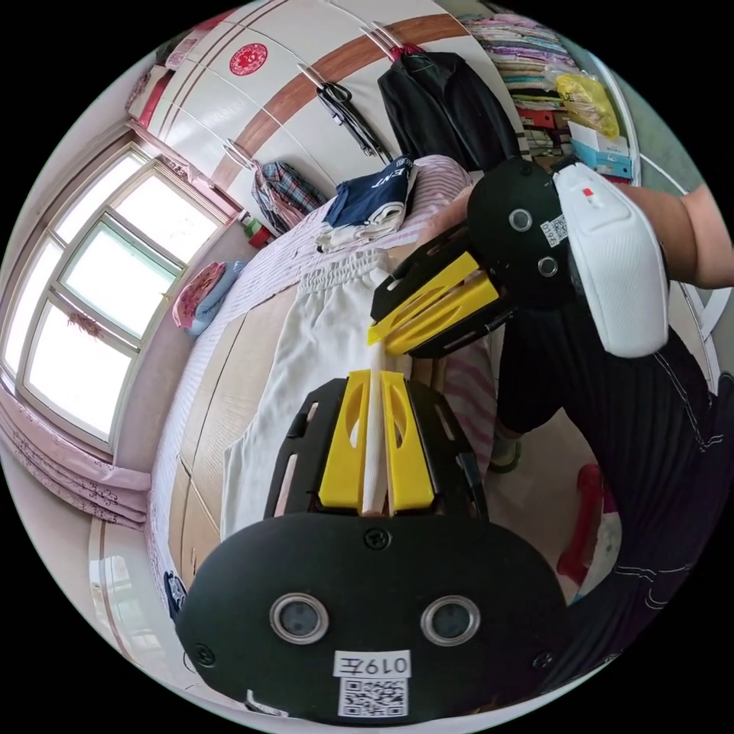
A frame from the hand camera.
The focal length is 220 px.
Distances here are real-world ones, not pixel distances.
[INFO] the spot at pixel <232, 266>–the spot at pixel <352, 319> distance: 2155 mm
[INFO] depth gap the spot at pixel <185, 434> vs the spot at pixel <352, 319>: 455 mm
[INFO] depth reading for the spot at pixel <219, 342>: 1009 mm
